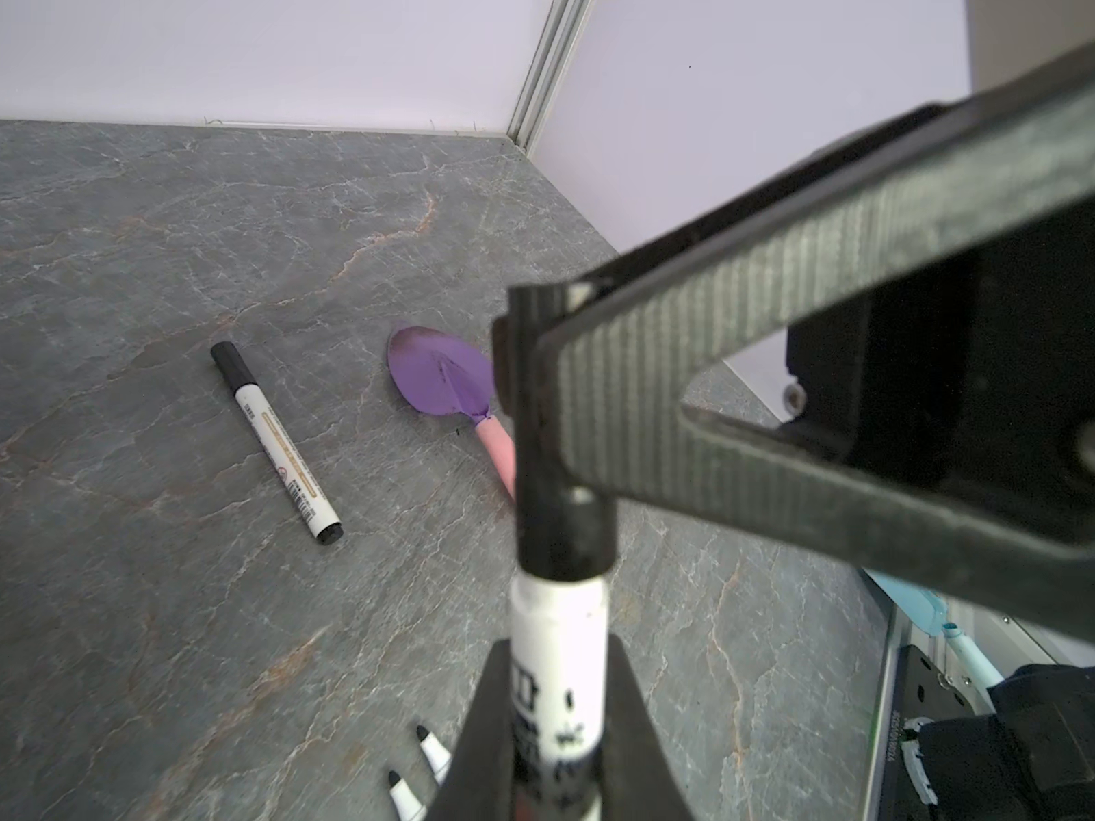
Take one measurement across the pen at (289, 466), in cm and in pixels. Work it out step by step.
True span ≈ 13.9 cm
Edge pixels: (216, 343), (334, 541)
Span in pixels = sqrt((334 - 216)^2 + (541 - 343)^2) = 230 px
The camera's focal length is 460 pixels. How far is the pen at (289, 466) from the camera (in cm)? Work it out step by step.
Distance = focal length * true span / span in pixels = 460 * 13.9 / 230 = 27.8 cm
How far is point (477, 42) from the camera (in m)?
0.57
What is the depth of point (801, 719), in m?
0.33
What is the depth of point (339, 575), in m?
0.25
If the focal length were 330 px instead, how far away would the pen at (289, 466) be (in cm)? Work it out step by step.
Distance = focal length * true span / span in pixels = 330 * 13.9 / 230 = 19.9 cm
